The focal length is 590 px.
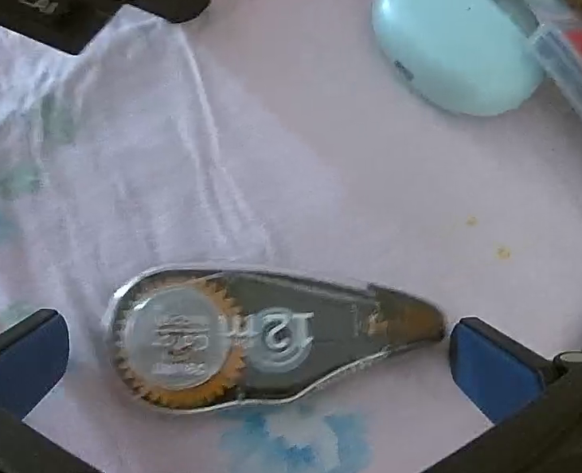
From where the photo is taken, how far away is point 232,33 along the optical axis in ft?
0.60

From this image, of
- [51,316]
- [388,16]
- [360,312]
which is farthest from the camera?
[388,16]

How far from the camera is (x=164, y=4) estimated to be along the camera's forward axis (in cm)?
16.7

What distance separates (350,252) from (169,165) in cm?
5.8

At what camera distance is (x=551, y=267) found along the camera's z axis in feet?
0.53

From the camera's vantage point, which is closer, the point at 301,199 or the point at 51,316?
the point at 51,316

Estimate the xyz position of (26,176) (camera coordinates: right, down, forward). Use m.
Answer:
(-0.080, -0.017, 0.168)

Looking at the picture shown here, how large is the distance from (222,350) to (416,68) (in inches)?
3.78

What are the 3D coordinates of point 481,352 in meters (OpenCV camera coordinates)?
(0.040, 0.025, 0.118)

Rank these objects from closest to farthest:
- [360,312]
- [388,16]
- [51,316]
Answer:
[51,316]
[360,312]
[388,16]

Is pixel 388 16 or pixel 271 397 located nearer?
pixel 271 397

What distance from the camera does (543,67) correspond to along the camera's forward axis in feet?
0.53

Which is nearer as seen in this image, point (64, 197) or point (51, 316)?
point (51, 316)

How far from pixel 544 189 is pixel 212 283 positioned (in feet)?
0.33

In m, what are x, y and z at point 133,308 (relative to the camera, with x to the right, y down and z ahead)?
(-0.040, 0.019, 0.149)

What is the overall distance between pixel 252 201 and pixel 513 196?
0.251 ft

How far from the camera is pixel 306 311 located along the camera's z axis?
14.7 centimetres

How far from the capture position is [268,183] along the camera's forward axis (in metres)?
0.17

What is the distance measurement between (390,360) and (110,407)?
0.244ft

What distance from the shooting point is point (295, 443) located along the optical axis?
0.478 ft

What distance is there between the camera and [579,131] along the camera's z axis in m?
0.17

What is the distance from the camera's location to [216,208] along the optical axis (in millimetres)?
165

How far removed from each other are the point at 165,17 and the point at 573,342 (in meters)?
0.16
